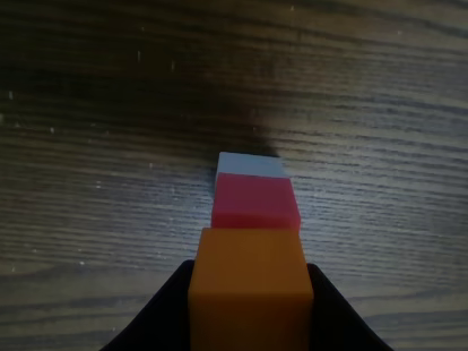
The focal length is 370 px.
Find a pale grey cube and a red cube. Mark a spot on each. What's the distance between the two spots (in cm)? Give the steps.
Pale grey cube: at (252, 164), depth ≈ 14.5 cm
Red cube: at (256, 205), depth ≈ 10.5 cm
Difference across the image ≈ 1.0 cm
Depth difference = 14.5 - 10.5 = 4.0 cm
Total distance = √(difference across the image² + depth difference²) = √(1.0² + 4.0²) = 4.1 cm
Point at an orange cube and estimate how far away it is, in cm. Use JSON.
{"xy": [252, 279], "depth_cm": 8.0}
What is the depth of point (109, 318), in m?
0.18
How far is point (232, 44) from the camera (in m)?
0.14
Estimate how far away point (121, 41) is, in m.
0.14
